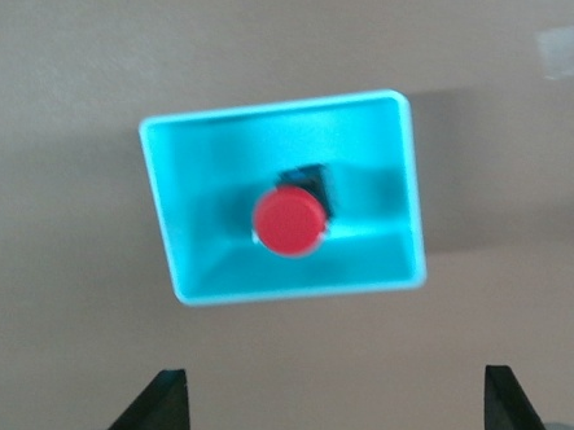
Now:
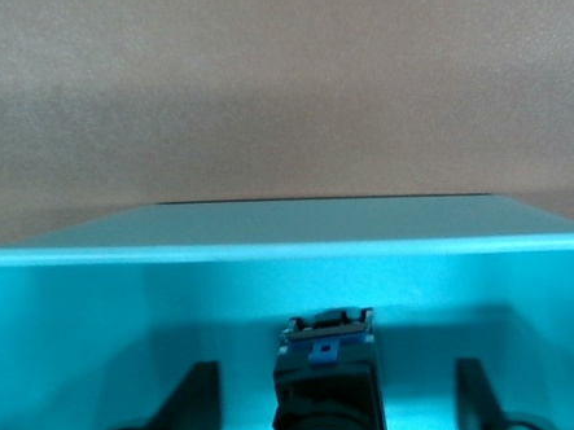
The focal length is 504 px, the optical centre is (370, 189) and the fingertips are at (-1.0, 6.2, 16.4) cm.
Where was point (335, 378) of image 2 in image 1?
[301, 182]
